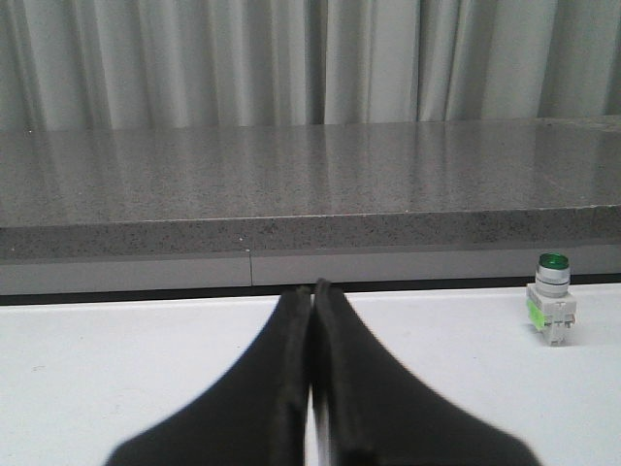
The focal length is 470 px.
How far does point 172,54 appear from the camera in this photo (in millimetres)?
1050

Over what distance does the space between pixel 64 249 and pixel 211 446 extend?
519 mm

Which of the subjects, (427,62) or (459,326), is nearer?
(459,326)

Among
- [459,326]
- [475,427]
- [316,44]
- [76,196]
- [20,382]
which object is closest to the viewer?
[475,427]

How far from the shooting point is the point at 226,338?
0.468 meters

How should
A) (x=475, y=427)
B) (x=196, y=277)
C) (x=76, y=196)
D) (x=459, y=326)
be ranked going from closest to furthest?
(x=475, y=427) → (x=459, y=326) → (x=196, y=277) → (x=76, y=196)

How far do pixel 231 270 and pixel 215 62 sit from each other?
0.697m

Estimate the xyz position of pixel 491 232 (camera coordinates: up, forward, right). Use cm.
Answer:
(-2.3, 51.6, 19.4)

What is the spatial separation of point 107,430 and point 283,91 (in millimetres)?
880

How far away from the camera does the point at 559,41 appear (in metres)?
1.112

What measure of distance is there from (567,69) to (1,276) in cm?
119.8

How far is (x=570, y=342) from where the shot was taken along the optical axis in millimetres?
445

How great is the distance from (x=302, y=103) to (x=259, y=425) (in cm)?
107.2

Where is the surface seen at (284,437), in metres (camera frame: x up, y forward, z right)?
(-0.030, 0.064, -0.004)

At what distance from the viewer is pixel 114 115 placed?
1088 millimetres

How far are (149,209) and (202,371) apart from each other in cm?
20.9

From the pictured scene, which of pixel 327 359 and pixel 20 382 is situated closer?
pixel 327 359

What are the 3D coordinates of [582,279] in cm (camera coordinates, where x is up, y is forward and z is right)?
(-7.8, 55.0, 31.1)

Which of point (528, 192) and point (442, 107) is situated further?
point (442, 107)

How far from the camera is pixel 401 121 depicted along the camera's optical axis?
1110mm

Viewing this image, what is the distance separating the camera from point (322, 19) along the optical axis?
3.453 feet

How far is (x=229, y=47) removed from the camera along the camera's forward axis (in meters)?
1.074

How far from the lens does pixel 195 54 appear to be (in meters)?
1.078
